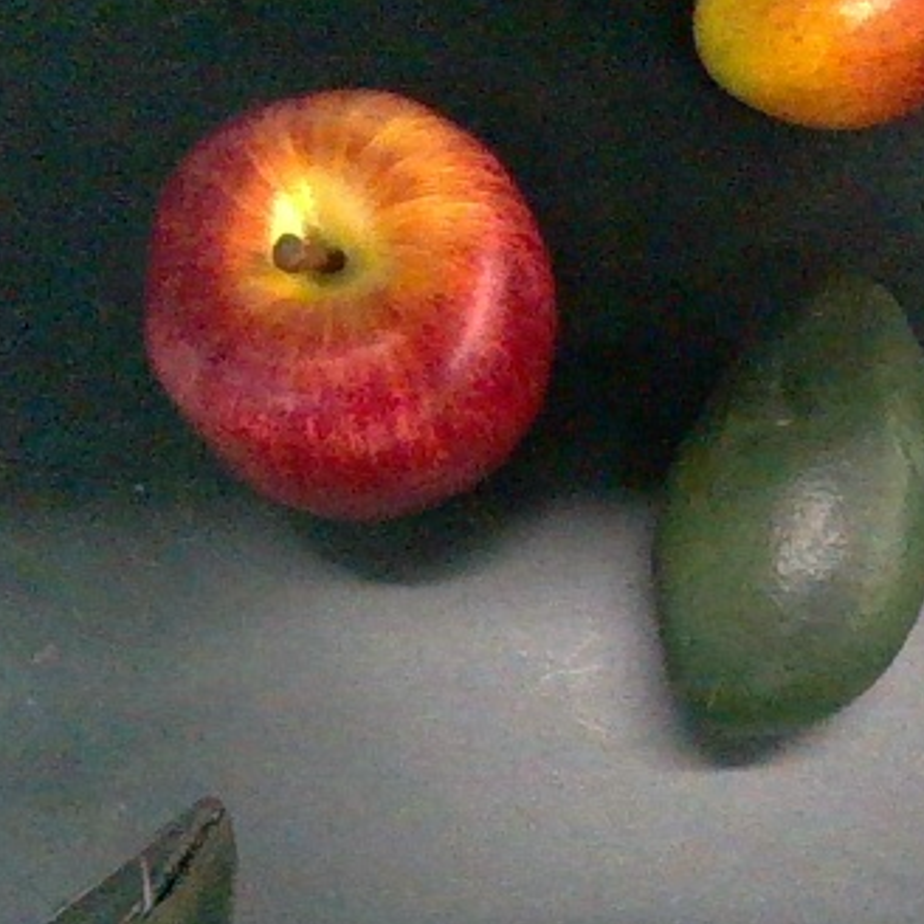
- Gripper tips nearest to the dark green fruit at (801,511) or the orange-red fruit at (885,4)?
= dark green fruit
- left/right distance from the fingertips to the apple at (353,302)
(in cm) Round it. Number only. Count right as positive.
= -5
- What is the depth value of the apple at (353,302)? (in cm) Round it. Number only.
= 19
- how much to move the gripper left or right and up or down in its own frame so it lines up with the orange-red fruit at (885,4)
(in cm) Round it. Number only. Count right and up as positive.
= 5, 6
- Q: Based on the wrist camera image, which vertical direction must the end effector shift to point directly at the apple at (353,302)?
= up
